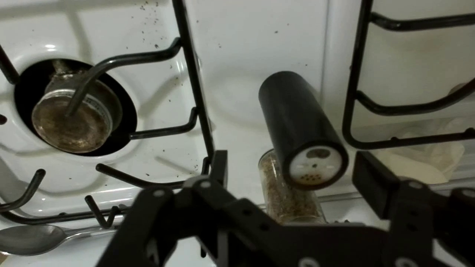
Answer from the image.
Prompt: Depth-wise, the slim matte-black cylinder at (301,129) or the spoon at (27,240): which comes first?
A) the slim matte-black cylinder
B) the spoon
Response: A

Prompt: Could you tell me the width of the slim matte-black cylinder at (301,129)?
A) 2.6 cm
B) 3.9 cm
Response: B

